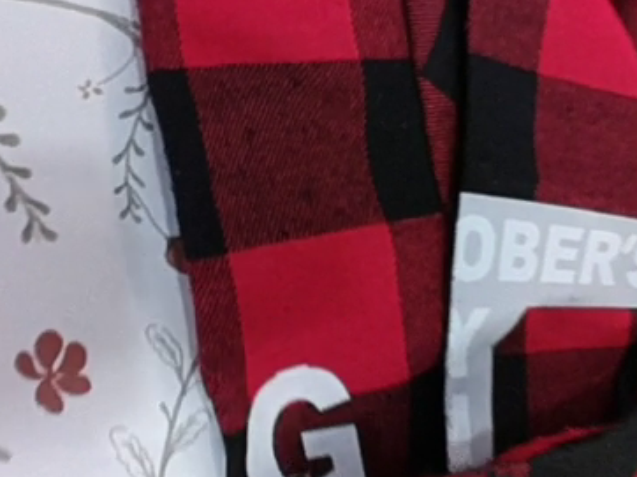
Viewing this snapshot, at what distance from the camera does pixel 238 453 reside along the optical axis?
0.406ft

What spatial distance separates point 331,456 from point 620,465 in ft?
0.241

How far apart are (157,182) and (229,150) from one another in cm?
1.8

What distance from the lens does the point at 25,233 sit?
0.114m

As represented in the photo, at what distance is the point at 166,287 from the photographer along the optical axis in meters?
0.127

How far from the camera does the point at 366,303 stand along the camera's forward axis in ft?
0.436

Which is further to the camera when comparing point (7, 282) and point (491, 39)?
point (491, 39)

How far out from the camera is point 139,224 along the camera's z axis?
0.124 metres

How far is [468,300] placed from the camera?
13.8cm

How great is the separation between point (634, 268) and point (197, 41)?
13.0 cm

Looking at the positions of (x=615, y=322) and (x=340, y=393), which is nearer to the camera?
(x=340, y=393)

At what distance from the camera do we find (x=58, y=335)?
4.65 inches

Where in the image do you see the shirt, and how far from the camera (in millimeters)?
(284,11), 118 millimeters

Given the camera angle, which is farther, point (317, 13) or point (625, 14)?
point (625, 14)

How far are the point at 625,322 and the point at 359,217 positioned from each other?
0.087 m

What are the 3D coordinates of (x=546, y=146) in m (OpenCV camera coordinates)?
(0.058, -0.023, 0.143)

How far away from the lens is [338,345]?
0.131m

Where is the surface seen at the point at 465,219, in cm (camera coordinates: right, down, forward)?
(3.4, -0.4, 13.7)
